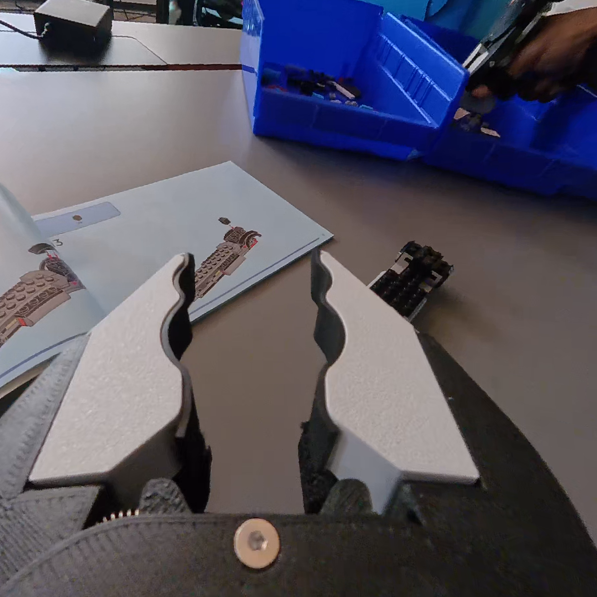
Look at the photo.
Operator: Am I right that the black box seen at (74, 21) is closer to the camera than the desk seen at (102, 132), or not?
Robot: nope
Operator: What is the depth value of the small black build seen at (412, 277)? [cm]
Robot: ~28.6cm
Operator: Could you figure out which of the surface at (366, 23) and the surface at (353, 257) is farther away?
Robot: the surface at (366, 23)
